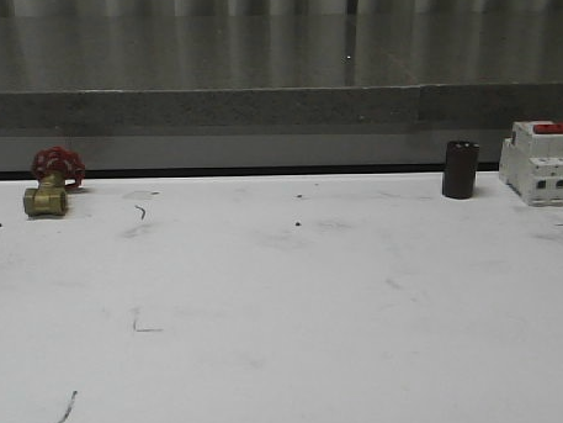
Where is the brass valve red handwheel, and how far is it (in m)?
(59, 172), 0.602 m
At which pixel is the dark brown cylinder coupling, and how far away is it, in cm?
(460, 172), 57.8 cm
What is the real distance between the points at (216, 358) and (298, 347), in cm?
5.3
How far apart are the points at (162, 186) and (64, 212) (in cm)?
10.9
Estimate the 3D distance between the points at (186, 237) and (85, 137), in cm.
19.9
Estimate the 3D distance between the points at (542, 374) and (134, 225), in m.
0.355
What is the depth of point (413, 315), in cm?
41.6
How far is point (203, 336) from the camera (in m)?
0.398
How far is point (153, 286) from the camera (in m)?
0.455
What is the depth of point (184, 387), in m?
0.353
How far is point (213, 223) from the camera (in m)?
0.556
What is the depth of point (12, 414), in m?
0.333
